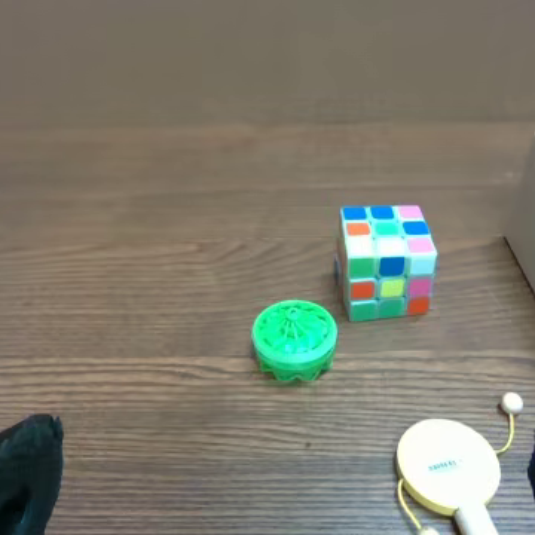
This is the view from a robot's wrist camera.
Suppose the photo is turned upside down. Does the green round toy end up nearer the top than the colour cube @ (x=384, y=242)?
=> yes
In image pixel coordinates, with x growing rightward, does the green round toy have a larger x value than the colour cube @ (x=384, y=242)?
=> no
Scanning the gripper right-to-left across the camera view, does it line up with the colour cube @ (x=384, y=242) after or before crossing where it is now?
=> before
A graduated filter darkens the photo progressively toward its top edge. Which of the colour cube @ (x=384, y=242) or the green round toy gets darkened more?
=> the colour cube
